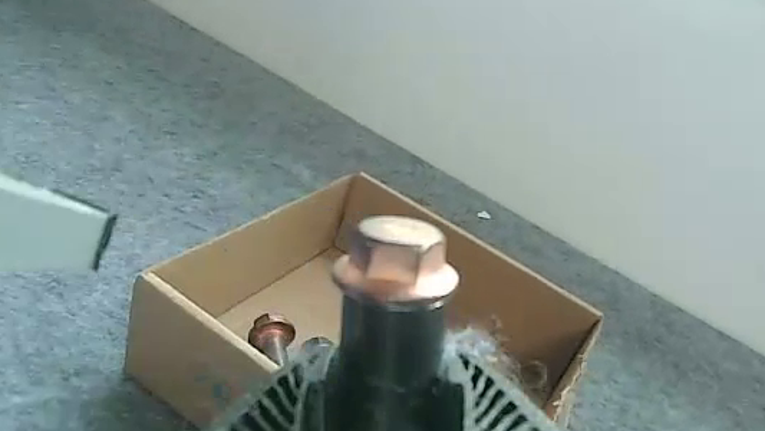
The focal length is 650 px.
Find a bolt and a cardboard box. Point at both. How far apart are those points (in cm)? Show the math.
Bolt: at (273, 331), depth ≈ 28.1 cm
Cardboard box: at (257, 273), depth ≈ 31.5 cm
Offset in the image plane ≈ 2.8 cm
Depth offset = 31.5 − 28.1 = 3.4 cm
Distance = √(offset in the image plane² + depth offset²) = √(2.8² + 3.4²) = 4.4 cm
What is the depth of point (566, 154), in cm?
46.3
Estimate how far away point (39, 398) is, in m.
0.240
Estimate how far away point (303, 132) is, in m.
0.492
